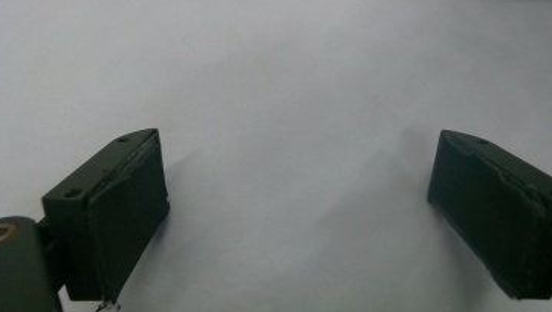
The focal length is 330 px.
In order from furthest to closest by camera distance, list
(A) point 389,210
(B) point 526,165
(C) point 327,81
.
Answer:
(C) point 327,81 → (A) point 389,210 → (B) point 526,165

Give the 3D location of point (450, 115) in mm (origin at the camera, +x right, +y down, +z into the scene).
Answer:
(56, -13, 106)

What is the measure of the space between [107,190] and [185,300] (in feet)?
0.13

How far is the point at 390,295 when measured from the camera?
0.09 meters

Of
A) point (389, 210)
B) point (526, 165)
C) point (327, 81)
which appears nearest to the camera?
point (526, 165)

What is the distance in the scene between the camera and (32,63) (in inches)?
4.58

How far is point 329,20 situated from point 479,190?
88 mm

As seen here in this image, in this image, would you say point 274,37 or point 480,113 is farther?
point 274,37

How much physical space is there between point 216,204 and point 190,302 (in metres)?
0.03

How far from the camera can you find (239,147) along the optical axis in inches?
3.95

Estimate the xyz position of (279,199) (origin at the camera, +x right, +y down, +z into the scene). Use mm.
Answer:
(1, 12, 94)

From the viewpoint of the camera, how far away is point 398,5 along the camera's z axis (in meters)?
0.14

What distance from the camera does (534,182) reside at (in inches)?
2.54

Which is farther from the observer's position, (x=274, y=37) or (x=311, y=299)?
(x=274, y=37)

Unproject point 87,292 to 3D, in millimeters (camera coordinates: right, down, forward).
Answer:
(-38, 27, 66)

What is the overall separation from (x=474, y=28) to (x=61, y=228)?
153 mm

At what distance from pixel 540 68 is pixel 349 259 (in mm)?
101

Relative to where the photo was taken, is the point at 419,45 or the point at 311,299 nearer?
the point at 311,299

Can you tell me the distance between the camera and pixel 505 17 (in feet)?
0.44

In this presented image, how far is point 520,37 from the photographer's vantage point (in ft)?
0.43

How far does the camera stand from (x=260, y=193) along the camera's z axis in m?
0.10

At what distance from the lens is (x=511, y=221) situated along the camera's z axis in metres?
0.07
